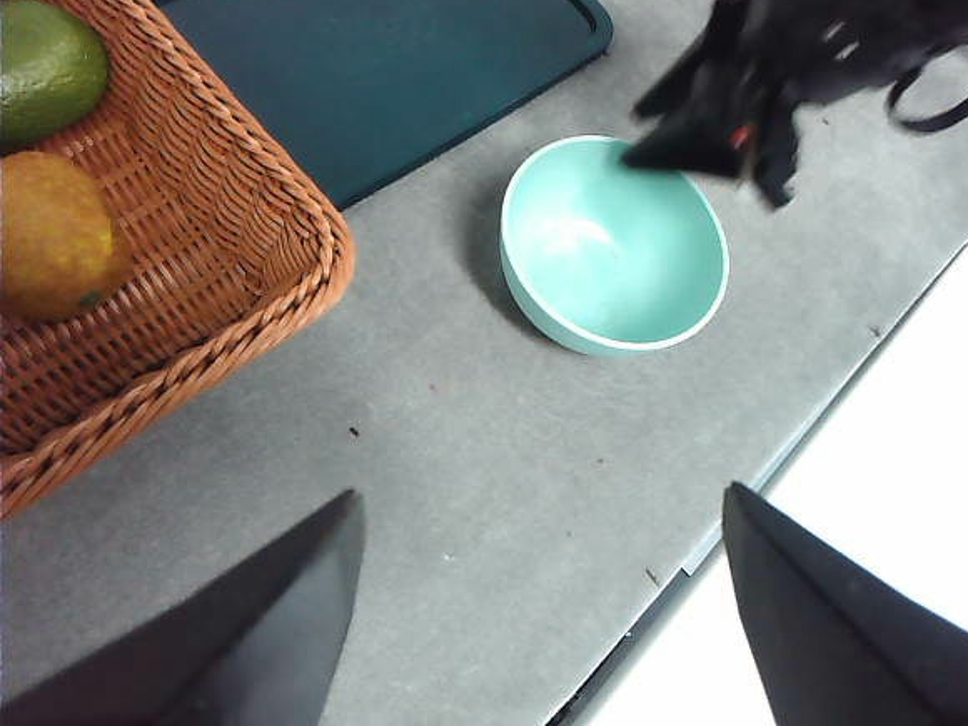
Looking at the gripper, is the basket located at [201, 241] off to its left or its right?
left

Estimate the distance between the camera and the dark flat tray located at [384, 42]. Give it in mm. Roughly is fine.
445 millimeters

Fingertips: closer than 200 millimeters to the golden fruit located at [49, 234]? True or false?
false

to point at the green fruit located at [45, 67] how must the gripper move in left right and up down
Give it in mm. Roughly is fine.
212 millimeters left, 61 millimeters up

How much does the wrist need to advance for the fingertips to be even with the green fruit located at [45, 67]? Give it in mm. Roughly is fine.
233 millimeters

